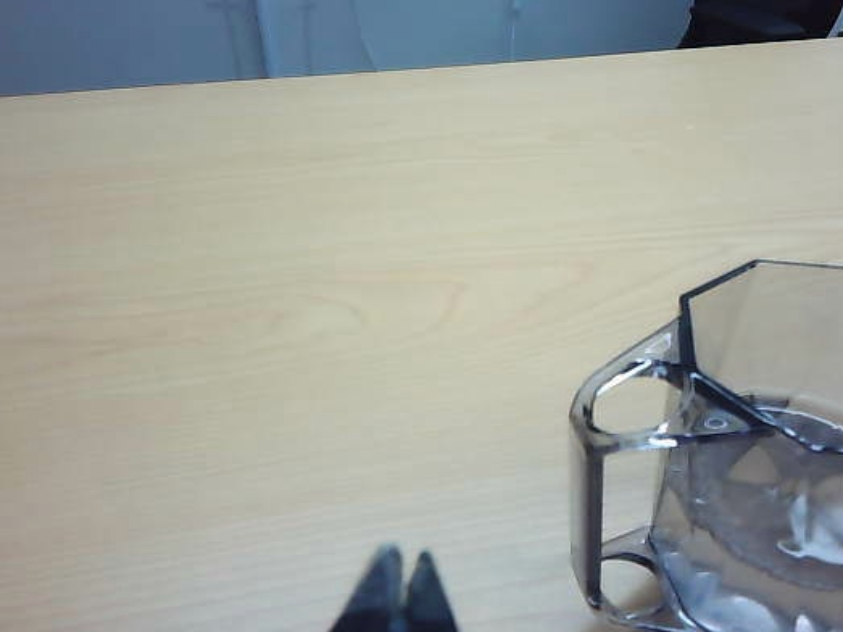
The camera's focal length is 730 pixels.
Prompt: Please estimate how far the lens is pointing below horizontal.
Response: 36°

